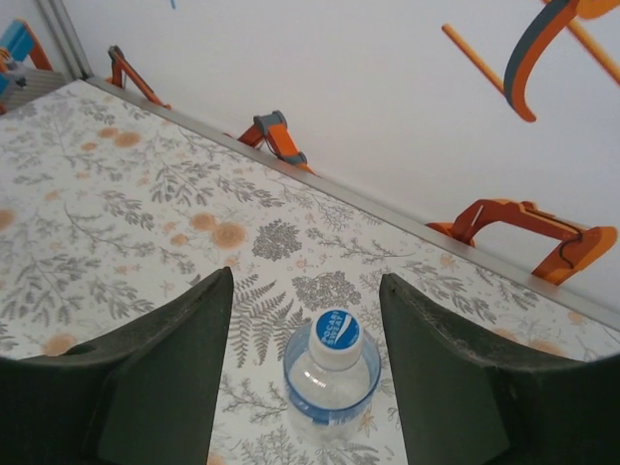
Prompt: What distance separates the blue bottle seen at x=332, y=384 from the camera in millimeters?
Response: 236 mm

Prompt: At what distance from the camera does the spot at pixel x=168, y=397 appear in millimeters?
Response: 83 mm

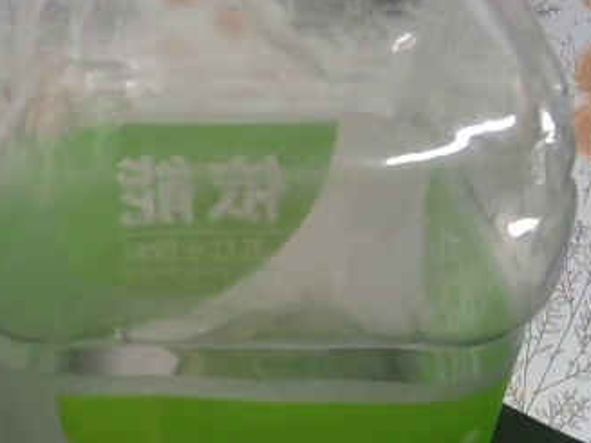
Prompt: What distance separates the spot at pixel x=521, y=427 from the camera in millimeters?
Response: 97 mm

Prompt: At what distance from the camera does the spot at pixel x=590, y=221 appear in millimeters?
Response: 401 mm

